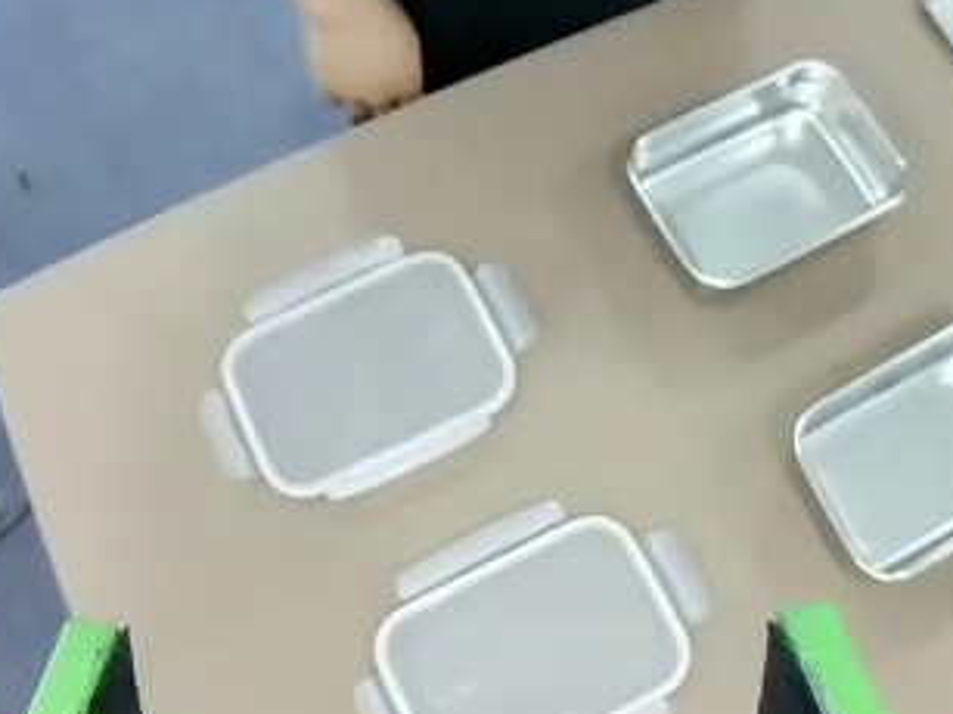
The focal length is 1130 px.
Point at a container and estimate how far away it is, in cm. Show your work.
Position in the image: (758, 175)
Edge pixels: (726, 93), (805, 252)
Apparent size = √((805 - 726)² + (252 - 93)²) = 178 px
Real size ≈ 13.0 cm
Depth = focal length · real size / apparent size = 1130 · 13.0 / 178 = 82.5 cm
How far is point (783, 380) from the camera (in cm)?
76.7
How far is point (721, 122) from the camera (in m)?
0.80
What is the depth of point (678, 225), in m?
0.81
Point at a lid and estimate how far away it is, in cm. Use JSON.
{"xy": [504, 668], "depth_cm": 71.2}
